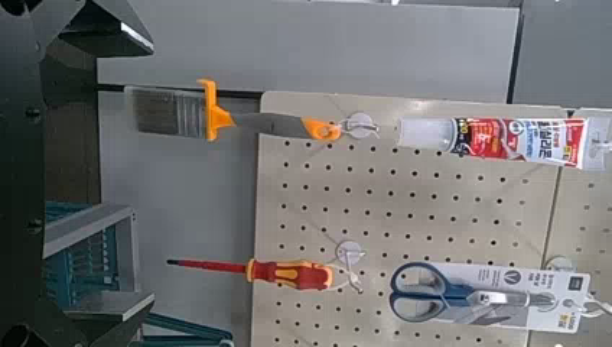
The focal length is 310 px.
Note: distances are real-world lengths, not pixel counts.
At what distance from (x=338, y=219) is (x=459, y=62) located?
268 mm

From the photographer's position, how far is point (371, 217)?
430 millimetres

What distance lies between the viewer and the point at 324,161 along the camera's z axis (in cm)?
42.5

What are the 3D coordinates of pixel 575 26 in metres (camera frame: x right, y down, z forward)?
(0.365, -0.206, 0.426)

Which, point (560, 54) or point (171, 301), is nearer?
point (560, 54)

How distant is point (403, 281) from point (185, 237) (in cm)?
33.1

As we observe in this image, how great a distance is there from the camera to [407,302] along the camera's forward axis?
0.360m

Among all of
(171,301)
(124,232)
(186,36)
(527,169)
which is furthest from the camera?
(171,301)

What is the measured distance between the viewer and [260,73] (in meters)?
0.442

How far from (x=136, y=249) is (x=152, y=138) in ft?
0.632

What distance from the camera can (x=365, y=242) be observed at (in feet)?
1.424

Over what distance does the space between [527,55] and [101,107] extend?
0.620 metres

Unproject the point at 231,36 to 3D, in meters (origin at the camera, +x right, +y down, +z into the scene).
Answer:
(-0.107, -0.198, 0.439)

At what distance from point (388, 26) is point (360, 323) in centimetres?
41.8

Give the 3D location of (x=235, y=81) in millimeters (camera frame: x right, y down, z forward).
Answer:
(-103, -136, 446)

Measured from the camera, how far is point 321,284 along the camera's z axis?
35.7 centimetres

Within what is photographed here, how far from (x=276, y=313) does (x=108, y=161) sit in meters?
0.344

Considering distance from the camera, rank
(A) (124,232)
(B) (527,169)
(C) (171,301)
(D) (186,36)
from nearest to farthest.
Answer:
(A) (124,232) → (B) (527,169) → (D) (186,36) → (C) (171,301)

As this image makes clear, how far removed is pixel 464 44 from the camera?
41.9 centimetres

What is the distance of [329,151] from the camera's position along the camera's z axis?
0.423 metres

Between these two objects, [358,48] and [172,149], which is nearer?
[358,48]

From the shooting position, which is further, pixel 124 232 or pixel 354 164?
pixel 354 164

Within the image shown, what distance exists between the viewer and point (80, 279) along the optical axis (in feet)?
1.150
